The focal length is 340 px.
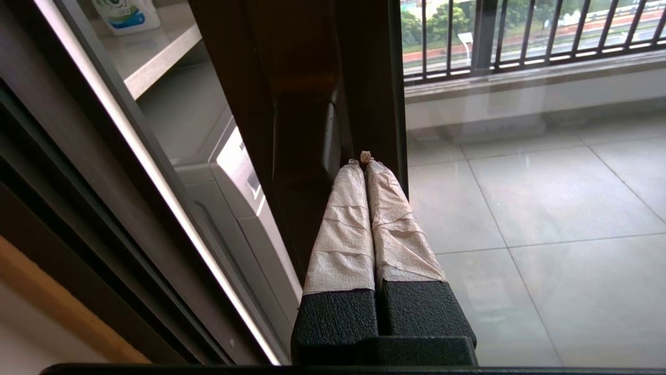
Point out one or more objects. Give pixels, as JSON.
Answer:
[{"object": "bar handle", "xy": [312, 140]}]

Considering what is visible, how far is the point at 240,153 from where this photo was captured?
62.8 cm

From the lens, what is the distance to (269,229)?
66.6cm
